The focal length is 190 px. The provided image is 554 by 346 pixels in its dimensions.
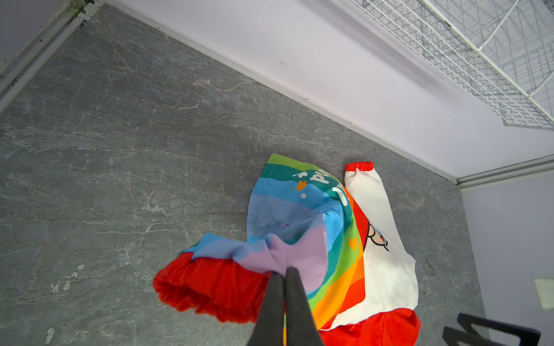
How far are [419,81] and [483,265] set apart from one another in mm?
583

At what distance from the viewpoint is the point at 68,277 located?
0.245 metres

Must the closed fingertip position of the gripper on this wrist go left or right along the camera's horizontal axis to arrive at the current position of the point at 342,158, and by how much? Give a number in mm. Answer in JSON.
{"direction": "right", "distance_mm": 159}

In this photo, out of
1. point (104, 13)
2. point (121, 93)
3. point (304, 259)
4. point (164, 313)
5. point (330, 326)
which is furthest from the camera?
point (104, 13)

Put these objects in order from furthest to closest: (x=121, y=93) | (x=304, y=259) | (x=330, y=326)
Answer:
(x=121, y=93) > (x=330, y=326) > (x=304, y=259)

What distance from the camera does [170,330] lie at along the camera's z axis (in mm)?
268

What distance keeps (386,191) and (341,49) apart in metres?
0.355

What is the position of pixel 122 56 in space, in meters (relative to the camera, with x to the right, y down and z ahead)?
(-0.287, -0.193, 0.353)

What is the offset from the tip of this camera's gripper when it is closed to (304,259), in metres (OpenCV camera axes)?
(0.013, -0.006, 0.009)

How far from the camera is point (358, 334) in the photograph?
1.071ft

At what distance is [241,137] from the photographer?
1.317 ft

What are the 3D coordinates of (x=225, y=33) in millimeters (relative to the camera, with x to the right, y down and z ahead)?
(-117, -273, 414)

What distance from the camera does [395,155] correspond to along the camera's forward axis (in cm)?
59.7

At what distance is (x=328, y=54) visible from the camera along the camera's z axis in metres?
0.420

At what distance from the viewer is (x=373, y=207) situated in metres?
0.475

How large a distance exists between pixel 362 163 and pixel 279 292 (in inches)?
18.39

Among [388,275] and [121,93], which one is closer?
[121,93]

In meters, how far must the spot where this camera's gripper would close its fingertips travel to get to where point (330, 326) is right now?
0.282

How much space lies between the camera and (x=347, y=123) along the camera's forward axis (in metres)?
0.552

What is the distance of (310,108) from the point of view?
1.665 ft

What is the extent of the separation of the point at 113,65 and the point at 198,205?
0.276 m

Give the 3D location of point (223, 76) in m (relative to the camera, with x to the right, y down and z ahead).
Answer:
(-0.126, -0.193, 0.428)

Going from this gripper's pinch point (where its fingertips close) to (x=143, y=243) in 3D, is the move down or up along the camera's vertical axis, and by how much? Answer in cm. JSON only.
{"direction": "down", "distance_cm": 4.9}

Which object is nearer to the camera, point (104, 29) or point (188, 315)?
point (188, 315)

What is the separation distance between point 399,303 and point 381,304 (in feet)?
0.149

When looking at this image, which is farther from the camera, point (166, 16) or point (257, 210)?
point (166, 16)

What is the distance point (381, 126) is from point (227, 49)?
0.458 m
